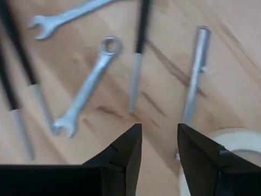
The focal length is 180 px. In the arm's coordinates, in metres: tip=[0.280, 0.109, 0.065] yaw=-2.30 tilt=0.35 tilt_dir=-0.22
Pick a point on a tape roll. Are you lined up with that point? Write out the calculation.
Tape roll: pixel (250, 150)
Where the gripper would land: (165, 112)
Offset right in the image ≈ 0.078 m
Offset up in the image ≈ -0.031 m
Image right, in the arm's axes = (cos(yaw), sin(yaw)) = (cos(-2.30), sin(-2.30)) = (-0.666, -0.746)
Image up, in the arm's axes = (-sin(yaw), cos(yaw)) = (0.746, -0.666)
Move = offset right × image right + offset up × image up = 0.078 × (-0.666, -0.746) + (-0.031) × (0.746, -0.666) = (-0.075, -0.038) m
New position = tip + move = (0.280, 0.109) + (-0.075, -0.038) = (0.205, 0.071) m
Length of the move = √((-0.075)² + (-0.038)²) = 0.084 m
Lined up (within 0.02 m)? 0.084 ≥ 0.02, so no
